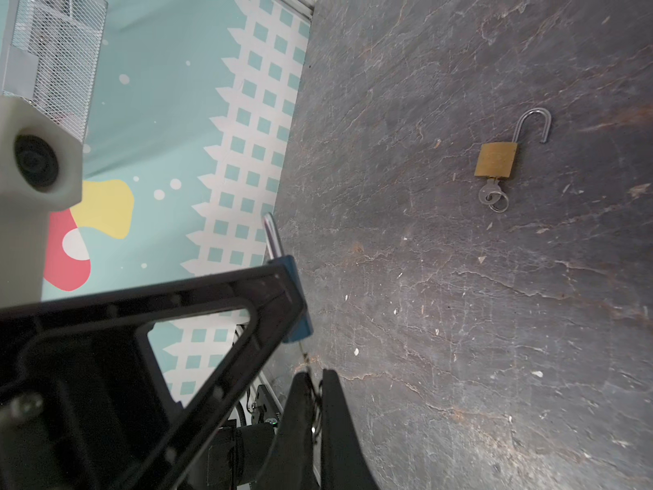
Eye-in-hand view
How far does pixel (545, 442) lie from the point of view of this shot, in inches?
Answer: Around 6.8 inches.
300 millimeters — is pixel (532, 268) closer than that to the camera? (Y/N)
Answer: Y
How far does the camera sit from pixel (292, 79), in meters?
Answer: 0.652 meters from the camera.
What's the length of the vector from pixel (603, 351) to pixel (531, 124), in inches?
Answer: I get 5.6 inches.
